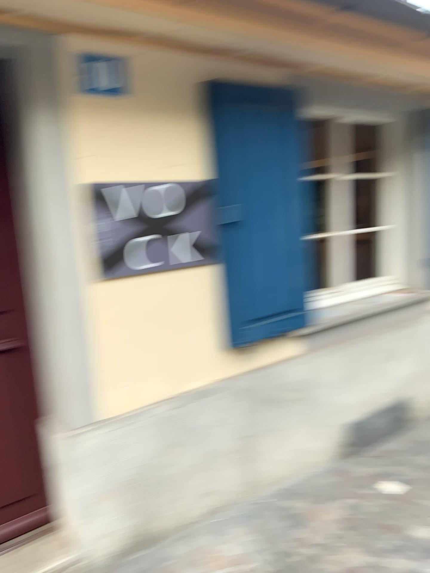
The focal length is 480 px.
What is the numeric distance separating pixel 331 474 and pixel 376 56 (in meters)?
2.31

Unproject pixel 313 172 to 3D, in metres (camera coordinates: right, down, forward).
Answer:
(0.62, -0.72, 3.05)

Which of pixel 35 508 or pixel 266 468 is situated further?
pixel 266 468

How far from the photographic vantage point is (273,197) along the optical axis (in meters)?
2.46

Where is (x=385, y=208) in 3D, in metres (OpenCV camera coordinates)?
(1.25, -0.57, 3.53)

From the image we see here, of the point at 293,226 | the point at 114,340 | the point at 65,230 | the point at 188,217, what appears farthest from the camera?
the point at 293,226

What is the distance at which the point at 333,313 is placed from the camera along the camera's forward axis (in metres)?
2.96

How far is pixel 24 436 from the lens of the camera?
202 cm

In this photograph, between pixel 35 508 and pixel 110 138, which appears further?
pixel 35 508

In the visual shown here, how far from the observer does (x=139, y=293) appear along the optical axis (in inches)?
81.1

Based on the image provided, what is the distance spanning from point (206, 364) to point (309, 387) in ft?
2.56

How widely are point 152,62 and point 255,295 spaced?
3.85 feet

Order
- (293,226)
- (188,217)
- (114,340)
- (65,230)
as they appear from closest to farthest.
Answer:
(65,230)
(114,340)
(188,217)
(293,226)

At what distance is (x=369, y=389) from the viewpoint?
10.5 ft

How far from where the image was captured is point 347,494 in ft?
8.52

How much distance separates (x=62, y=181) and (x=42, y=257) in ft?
0.99

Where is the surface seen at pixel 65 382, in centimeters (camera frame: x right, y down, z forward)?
(-60, 39, 189)

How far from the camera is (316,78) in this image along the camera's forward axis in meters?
2.68

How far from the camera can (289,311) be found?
2.60 meters

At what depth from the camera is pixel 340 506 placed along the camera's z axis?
2.50 meters

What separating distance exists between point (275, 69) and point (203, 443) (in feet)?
6.33

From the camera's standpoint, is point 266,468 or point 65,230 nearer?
point 65,230

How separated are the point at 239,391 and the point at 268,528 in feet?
2.17
